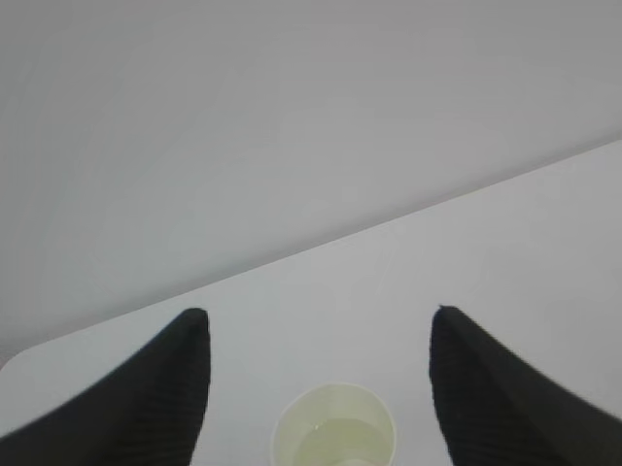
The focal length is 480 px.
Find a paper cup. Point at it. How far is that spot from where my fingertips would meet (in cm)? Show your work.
Where the fingertips would meet: pixel (320, 343), depth: about 12.0 cm
Paper cup: pixel (334, 427), depth: about 31.0 cm
Forward = object depth - fingertip depth = 31.0 - 12.0 = 19.0 cm
Right of the fingertips: about 1.3 cm
Down from the fingertips: about 10.4 cm
Straight-line distance = sqrt(forward^2 + right^2 + down^2) = sqrt(19.0^2 + 1.3^2 + 10.4^2) = 21.7 cm
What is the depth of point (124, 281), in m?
0.562
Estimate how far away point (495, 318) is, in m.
0.429
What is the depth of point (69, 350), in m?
0.533
